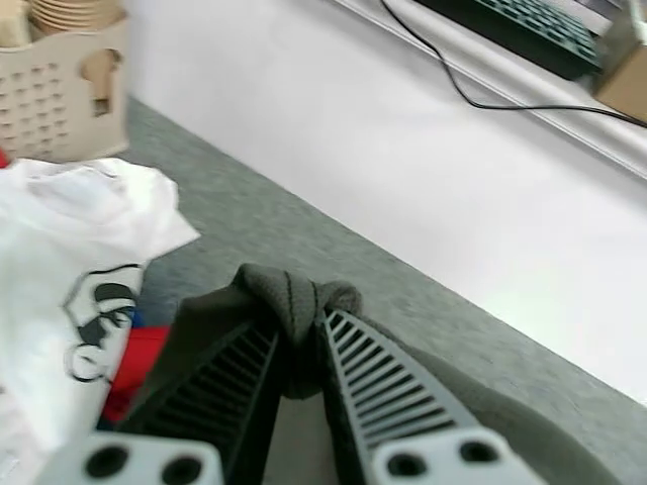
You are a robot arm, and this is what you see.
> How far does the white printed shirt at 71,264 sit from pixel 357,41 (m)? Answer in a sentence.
The real-world distance between pixel 357,41 and the white printed shirt at 71,264 is approximately 0.348 m.
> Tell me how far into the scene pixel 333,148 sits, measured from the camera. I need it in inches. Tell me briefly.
The range from the camera to pixel 333,148 is 20.8 in.
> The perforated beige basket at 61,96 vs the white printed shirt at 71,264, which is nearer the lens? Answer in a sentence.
Between the perforated beige basket at 61,96 and the white printed shirt at 71,264, the one more in the foreground is the white printed shirt.
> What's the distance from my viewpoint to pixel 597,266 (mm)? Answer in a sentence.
Relative to the camera, pixel 597,266 sits at a depth of 469 mm.
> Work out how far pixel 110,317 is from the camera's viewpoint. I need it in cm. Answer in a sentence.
In this image, the depth of pixel 110,317 is roughly 36.4 cm.
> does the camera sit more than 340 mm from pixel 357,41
Yes.
